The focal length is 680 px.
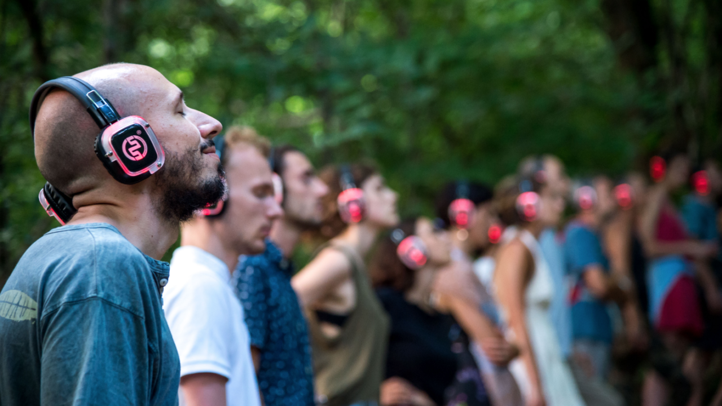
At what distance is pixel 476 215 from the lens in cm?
580

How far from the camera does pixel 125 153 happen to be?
1.34 meters

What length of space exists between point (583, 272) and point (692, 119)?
256 cm

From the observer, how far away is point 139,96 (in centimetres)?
145

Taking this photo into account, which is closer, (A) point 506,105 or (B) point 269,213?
(B) point 269,213

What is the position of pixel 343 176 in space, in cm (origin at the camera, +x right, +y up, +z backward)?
(-12, 18, -457)

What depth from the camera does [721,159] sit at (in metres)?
8.62

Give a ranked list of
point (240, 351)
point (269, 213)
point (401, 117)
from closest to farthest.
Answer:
point (240, 351)
point (269, 213)
point (401, 117)

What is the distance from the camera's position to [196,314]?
207cm

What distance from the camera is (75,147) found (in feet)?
4.51

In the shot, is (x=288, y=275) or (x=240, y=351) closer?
(x=240, y=351)

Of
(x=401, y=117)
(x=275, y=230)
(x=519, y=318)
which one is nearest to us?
(x=275, y=230)

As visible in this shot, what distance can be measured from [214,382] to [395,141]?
4.95m

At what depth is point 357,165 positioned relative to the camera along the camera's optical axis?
474cm

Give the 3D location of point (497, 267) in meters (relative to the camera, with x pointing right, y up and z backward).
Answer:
(1.03, -0.48, -5.14)

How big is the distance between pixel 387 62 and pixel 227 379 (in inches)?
167

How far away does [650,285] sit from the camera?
7465mm

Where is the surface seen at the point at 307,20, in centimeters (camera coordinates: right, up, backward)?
(-39, 135, -502)

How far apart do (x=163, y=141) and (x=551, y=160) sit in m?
5.44

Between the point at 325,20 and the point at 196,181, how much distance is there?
5.51 m

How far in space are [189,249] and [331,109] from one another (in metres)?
3.61

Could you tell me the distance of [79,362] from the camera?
1.13 meters

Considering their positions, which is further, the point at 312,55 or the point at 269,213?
the point at 312,55
